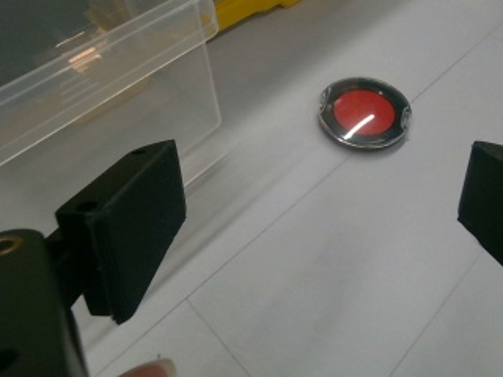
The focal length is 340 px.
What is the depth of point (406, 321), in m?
0.166
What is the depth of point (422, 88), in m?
0.249
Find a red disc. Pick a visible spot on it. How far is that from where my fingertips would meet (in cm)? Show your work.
Where the fingertips would meet: at (315, 173), depth ≈ 10.8 cm
Red disc: at (363, 109), depth ≈ 22.7 cm
Forward = object depth − fingertip depth = 22.7 − 10.8 = 11.9 cm
Right of the fingertips ≈ 3.7 cm
Down from the fingertips ≈ -4.8 cm
Straight-line distance = √(forward² + right² + down²) = √(11.9² + 3.7² + (-4.8)²) = 13.4 cm
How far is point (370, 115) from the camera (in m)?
0.225
